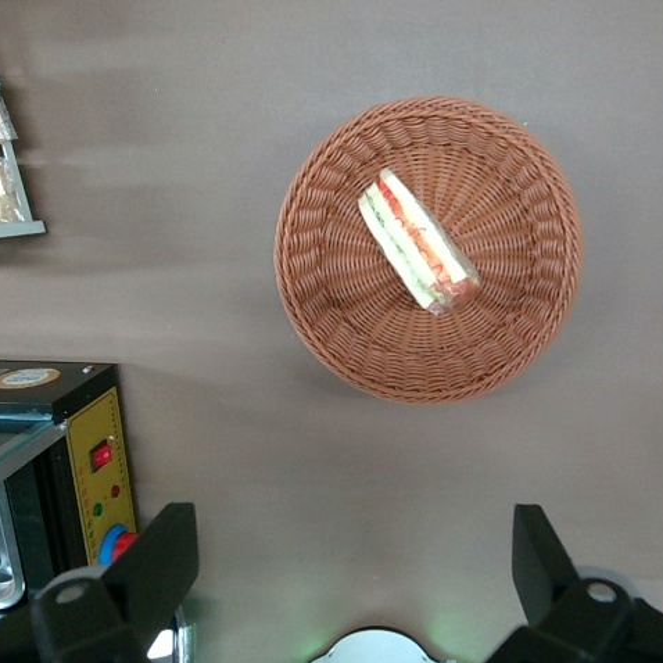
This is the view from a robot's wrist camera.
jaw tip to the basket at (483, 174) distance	441mm.
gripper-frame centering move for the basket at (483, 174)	Right: 98mm; up: 153mm.
